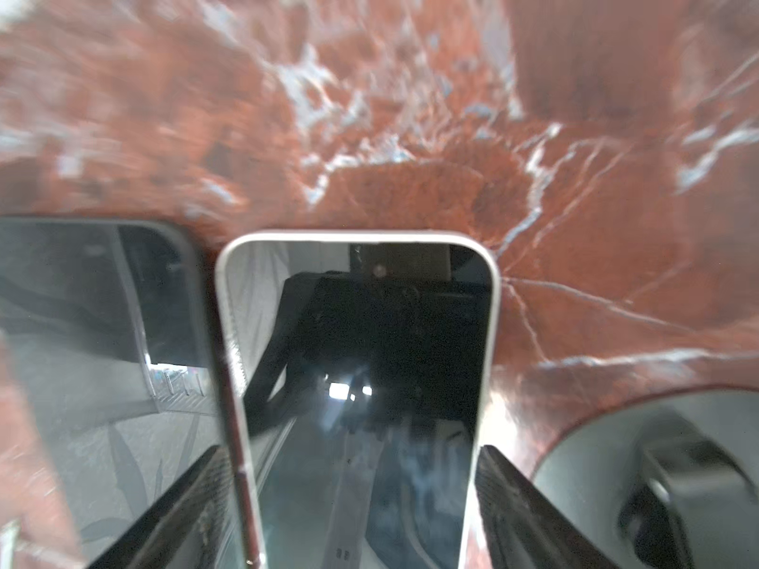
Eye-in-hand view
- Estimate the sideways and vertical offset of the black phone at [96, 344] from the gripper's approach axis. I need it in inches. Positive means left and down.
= [3.0, -1.1]
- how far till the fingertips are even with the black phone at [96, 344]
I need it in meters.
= 0.016
